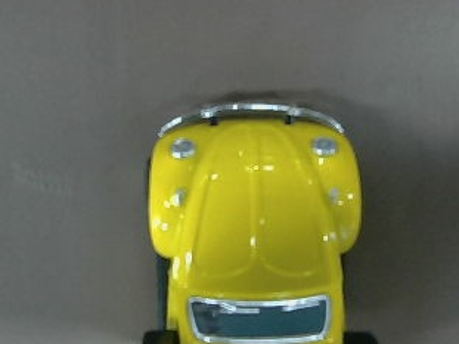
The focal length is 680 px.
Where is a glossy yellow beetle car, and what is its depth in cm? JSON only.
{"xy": [254, 191], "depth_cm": 14.3}
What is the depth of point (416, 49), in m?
0.163
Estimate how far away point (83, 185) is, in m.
0.167
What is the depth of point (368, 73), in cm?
16.4
